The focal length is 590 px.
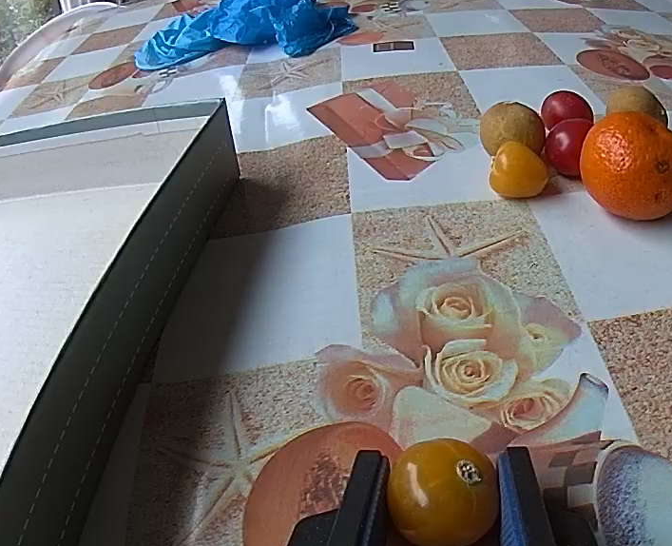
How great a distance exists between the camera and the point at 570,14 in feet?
1.277

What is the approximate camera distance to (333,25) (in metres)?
0.388

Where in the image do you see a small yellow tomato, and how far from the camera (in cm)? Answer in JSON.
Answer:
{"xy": [440, 493], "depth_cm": 10.3}

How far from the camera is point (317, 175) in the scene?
0.772 ft

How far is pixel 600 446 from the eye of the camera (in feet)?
0.406

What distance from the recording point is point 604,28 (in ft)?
1.179

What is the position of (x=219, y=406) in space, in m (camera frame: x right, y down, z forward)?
(-0.032, 0.035, 0.153)

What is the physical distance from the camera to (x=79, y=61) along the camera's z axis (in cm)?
45.9

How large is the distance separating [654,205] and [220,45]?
0.335 meters

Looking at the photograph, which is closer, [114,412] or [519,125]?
[114,412]

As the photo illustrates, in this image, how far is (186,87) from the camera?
0.353 meters

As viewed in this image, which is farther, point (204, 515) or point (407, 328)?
point (407, 328)

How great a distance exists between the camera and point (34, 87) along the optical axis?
426mm

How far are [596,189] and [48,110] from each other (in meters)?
0.369

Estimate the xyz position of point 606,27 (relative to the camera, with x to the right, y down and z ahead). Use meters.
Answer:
(0.185, -0.181, 0.362)

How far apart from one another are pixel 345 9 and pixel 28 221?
288mm

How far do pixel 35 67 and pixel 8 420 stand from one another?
1.435 feet

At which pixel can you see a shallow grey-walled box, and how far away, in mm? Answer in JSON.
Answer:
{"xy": [173, 229], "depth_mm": 183}

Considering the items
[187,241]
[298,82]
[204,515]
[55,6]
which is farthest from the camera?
[55,6]
